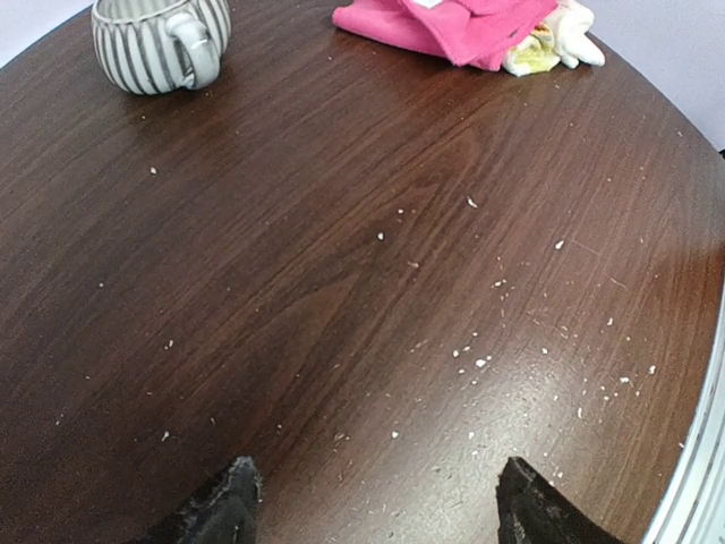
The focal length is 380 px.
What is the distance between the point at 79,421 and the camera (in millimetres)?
153

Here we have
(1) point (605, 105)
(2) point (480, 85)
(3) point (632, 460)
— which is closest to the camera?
(3) point (632, 460)

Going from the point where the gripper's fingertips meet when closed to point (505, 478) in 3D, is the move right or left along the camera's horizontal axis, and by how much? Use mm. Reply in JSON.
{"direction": "right", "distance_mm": 34}

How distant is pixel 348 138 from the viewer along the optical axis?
0.238 metres

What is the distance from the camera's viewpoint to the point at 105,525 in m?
0.138

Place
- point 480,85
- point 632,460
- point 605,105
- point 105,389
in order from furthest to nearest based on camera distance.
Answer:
point 605,105
point 480,85
point 632,460
point 105,389

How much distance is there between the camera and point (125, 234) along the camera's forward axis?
0.629 ft

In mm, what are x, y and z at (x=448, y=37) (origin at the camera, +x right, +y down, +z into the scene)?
(56, -181, 237)

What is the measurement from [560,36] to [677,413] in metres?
0.339

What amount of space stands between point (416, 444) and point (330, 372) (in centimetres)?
5.8

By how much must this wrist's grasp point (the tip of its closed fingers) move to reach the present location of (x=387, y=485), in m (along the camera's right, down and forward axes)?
(0.007, 0.048, 0.079)

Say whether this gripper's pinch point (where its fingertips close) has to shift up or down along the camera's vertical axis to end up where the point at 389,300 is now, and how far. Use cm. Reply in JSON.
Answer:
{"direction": "up", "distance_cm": 4.4}

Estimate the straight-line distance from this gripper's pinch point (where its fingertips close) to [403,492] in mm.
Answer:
96

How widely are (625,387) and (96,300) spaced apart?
0.334m

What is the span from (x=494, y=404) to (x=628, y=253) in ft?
0.552

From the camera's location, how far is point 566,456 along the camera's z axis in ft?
0.625

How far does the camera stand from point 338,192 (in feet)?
0.730

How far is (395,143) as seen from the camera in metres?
0.243

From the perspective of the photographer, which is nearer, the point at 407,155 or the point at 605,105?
the point at 407,155

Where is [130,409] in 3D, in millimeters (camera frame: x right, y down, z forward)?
(-124, 65, 162)

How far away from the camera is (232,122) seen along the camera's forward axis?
22.9 cm

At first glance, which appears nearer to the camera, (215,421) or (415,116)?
(215,421)

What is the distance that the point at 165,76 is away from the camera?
0.199 m

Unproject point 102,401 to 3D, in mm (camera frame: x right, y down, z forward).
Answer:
(-142, 62, 160)

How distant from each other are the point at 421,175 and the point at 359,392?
14.0 centimetres

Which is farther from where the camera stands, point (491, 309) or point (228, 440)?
point (491, 309)

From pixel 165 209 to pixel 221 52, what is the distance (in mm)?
121
